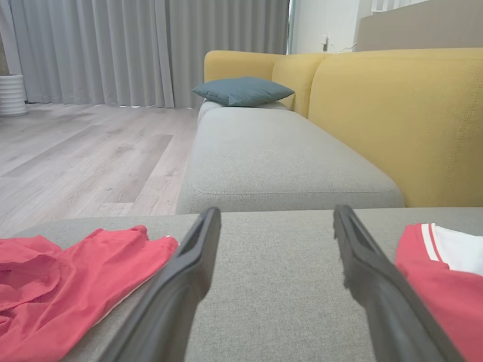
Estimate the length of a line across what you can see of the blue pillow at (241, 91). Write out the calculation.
Physical size: about 64.4 cm
Opposite edges: (193, 91), (293, 91)
Apparent size = 293 - 193 = 100 px
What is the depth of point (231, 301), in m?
0.286
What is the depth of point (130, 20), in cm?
311.4
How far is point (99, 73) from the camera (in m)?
3.279
